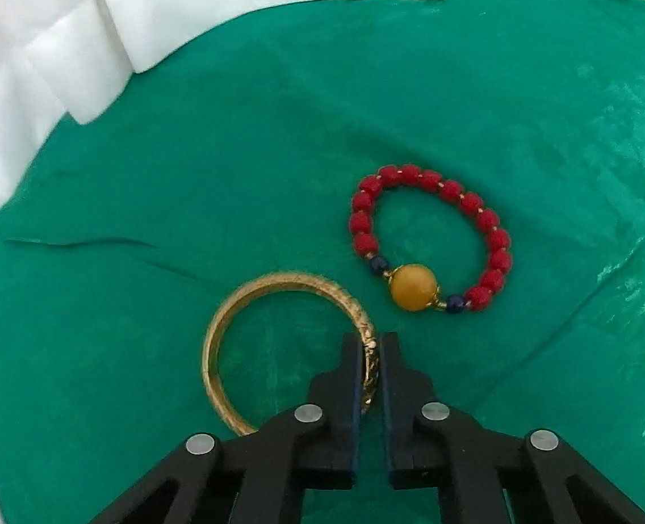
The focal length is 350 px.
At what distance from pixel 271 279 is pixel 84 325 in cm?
10.5

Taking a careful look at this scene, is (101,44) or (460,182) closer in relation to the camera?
(460,182)

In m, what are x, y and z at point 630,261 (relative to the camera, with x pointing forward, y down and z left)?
(0.118, 0.001, -0.144)

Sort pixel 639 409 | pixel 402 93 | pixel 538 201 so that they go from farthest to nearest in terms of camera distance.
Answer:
pixel 402 93
pixel 538 201
pixel 639 409

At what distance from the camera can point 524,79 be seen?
0.178m

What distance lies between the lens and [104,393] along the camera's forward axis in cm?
13.0

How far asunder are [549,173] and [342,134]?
0.357ft

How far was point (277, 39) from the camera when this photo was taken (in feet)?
0.737

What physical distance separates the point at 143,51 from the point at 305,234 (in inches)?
9.04

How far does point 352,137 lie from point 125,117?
17.2cm

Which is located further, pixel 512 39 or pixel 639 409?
pixel 512 39

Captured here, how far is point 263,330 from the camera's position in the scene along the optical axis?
13.3 centimetres

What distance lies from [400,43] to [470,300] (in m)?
0.187

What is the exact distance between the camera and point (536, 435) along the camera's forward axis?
0.203 feet

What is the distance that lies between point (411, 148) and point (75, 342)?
19.6 centimetres

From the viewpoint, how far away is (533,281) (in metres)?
0.124

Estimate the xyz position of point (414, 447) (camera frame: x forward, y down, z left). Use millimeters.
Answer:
(70, 43, -20)

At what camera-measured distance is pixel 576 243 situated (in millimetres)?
127

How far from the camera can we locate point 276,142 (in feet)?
0.572

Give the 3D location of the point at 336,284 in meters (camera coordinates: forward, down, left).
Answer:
(0.137, 0.009, -0.005)

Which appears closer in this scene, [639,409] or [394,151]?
[639,409]

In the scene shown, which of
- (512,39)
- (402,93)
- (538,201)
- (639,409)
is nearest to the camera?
(639,409)

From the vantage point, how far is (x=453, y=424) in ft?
0.232
